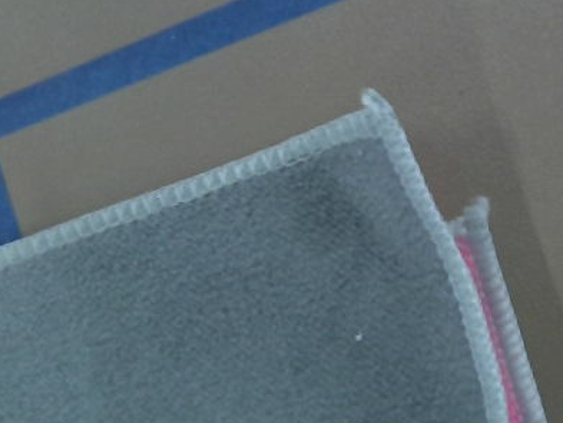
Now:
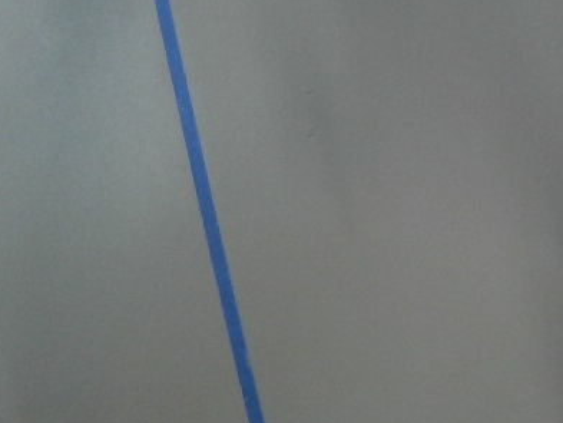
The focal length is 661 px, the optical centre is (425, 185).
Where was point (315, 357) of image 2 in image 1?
out of view
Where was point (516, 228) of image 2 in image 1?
out of view
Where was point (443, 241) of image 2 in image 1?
out of view
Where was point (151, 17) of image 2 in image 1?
out of view
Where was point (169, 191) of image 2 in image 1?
out of view
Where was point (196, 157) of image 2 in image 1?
out of view
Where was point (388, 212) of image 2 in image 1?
out of view
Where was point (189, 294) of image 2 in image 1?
out of view
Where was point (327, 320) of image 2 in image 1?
out of view
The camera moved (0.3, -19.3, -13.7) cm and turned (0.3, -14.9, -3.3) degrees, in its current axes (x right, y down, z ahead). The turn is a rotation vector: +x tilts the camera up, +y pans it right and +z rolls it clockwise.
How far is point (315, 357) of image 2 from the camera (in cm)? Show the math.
Match in image 1: out of view, so can't triangulate
Estimated depth ≈ 33.4 cm
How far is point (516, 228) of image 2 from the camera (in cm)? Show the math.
Match in image 1: out of view, so can't triangulate
Estimated depth ≈ 28.9 cm
